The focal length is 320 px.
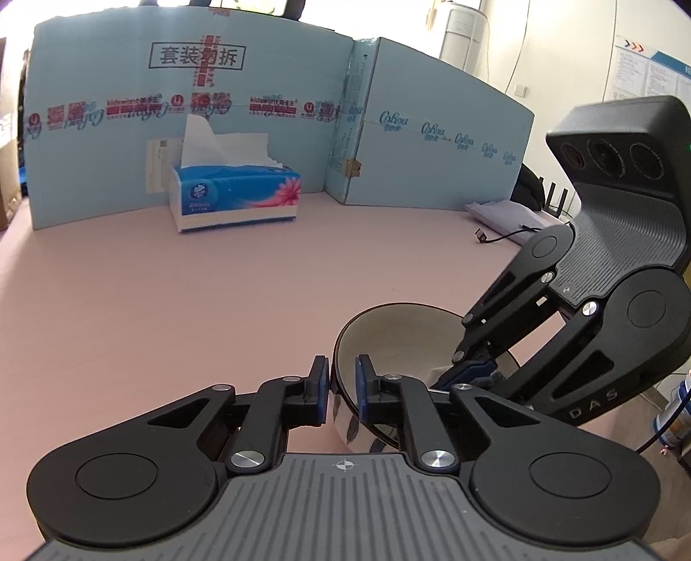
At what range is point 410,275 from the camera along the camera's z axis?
354mm

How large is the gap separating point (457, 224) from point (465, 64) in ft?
5.965

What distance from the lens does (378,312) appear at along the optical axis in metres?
0.192

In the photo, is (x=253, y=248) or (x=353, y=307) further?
(x=253, y=248)

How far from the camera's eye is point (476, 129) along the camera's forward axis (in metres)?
0.538

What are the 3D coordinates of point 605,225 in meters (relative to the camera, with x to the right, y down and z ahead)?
(0.134, -0.033, 0.123)

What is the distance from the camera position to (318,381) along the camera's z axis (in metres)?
0.116

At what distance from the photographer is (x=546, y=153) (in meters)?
1.711

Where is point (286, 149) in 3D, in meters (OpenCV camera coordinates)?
(-0.088, -0.215, 0.458)

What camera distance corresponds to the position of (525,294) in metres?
0.148

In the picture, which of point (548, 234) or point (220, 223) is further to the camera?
point (220, 223)

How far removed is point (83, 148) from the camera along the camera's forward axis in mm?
271

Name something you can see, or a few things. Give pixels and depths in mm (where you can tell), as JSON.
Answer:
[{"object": "blue tissue box", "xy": [236, 199], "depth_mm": 346}, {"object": "bowl", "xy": [403, 338], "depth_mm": 200}, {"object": "light blue cardboard wall", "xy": [259, 86], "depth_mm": 375}, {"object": "black cable", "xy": [497, 237]}]

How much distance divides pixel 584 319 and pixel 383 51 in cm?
45.1

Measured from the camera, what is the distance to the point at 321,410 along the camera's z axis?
4.09 inches

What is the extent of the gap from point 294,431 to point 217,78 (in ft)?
1.371

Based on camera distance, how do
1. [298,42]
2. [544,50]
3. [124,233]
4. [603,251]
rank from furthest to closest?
[544,50] > [298,42] > [124,233] > [603,251]

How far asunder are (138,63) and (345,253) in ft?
1.182
